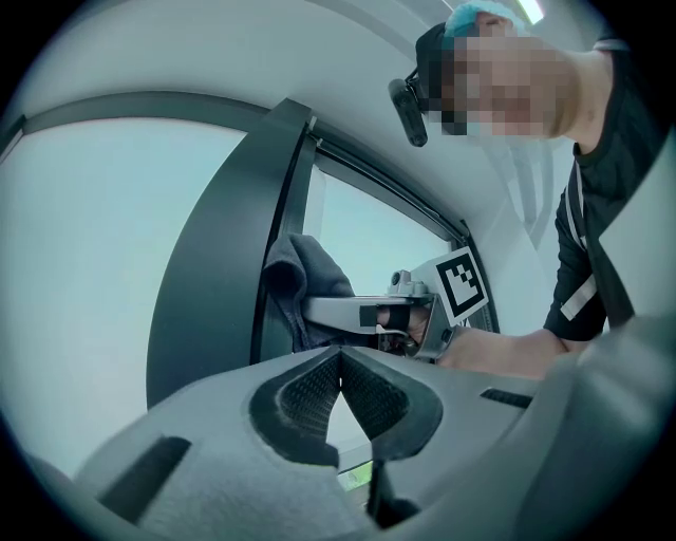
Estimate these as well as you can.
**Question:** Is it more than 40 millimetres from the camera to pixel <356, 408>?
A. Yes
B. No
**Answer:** A.

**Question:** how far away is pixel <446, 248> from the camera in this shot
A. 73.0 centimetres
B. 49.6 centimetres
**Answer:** A.

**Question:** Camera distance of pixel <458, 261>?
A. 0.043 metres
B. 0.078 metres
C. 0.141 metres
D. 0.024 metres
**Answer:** C.

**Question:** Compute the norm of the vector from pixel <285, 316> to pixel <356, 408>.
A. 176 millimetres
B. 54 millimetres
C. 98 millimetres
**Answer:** C.

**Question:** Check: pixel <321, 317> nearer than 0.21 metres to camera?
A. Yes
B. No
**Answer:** A.

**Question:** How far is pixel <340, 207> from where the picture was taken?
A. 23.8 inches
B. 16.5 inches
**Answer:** B.

